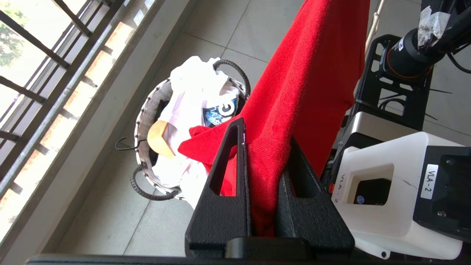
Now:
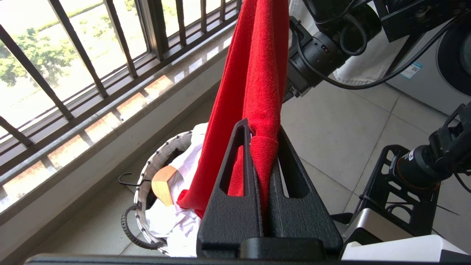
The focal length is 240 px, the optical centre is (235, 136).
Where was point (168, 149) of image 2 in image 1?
[153, 104]
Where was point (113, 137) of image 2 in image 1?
[95, 106]
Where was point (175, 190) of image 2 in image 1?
[172, 142]
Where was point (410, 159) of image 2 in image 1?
[400, 49]
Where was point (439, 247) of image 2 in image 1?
[425, 144]
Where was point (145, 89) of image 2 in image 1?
[106, 44]
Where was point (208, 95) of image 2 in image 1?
[178, 29]
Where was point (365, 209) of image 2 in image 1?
[358, 113]
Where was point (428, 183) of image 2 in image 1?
[421, 70]
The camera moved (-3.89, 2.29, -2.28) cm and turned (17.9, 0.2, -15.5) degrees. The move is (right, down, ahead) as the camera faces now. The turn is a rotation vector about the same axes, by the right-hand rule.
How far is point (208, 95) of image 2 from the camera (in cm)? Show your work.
In image 1: (178, 29)
Lens distortion: small
Corrected for the turn = (178, 29) rotated by (-17.9, -0.2, 15.5) degrees = (201, 99)
Parallax in x = 201 − 208 = -7 px, too small to triangulate
Estimated depth ≈ 128.2 cm
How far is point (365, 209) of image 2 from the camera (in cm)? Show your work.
In image 1: (358, 113)
Lens distortion: small
Corrected for the turn = (358, 113) rotated by (-17.9, -0.2, 15.5) degrees = (353, 223)
Parallax in y = 223 − 209 = 14 px
Pixels from centre = 223 − 136 = 87 px
Depth = (focal length × move down − pixels from centre × move ahead) ÷ parallax = (240 × 2.29 − 87 × (-2.28)) ÷ 14 = (549.6 − (-198.36)) ÷ 14 = 747.96 ÷ 14 = 53.4 cm
